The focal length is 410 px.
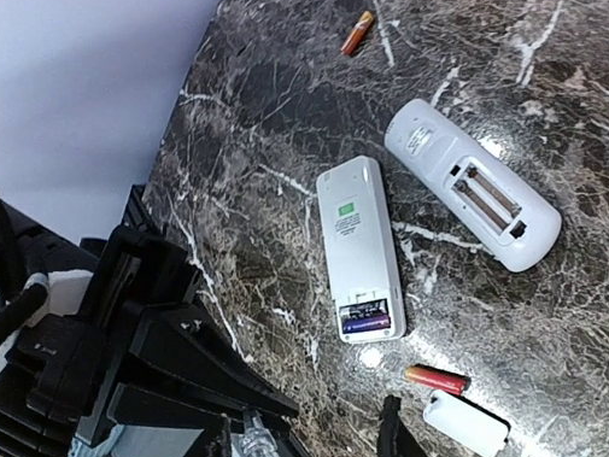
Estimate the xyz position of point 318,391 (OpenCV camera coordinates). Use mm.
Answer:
(12, 139, 334)

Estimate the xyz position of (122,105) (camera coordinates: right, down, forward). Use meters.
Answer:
(-0.284, -0.192, 0.583)

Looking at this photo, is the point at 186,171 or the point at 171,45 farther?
the point at 171,45

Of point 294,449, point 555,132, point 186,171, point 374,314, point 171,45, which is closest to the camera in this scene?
point 555,132

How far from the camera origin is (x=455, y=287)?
25.9 cm

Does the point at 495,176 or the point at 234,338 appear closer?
the point at 495,176

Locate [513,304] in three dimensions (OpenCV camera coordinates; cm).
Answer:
(12.8, 4.7, 23.0)

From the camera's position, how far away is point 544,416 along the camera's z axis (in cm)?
20.4

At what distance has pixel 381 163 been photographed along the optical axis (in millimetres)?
312

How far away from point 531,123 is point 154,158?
0.60 m

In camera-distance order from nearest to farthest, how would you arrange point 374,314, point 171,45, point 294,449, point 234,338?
point 374,314 → point 294,449 → point 234,338 → point 171,45

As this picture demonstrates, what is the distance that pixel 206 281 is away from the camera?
475 millimetres

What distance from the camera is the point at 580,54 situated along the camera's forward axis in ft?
0.67

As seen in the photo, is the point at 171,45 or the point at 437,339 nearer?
the point at 437,339

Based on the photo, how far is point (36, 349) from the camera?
83 millimetres

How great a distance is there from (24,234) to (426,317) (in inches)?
9.86

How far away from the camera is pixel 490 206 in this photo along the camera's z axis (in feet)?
0.76

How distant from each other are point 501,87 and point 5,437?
0.996 feet

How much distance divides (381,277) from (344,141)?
12.4 centimetres

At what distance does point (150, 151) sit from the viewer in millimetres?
657

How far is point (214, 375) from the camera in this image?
15.8 centimetres

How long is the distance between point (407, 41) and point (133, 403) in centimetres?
31.0

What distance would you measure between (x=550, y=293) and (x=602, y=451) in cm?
10.4
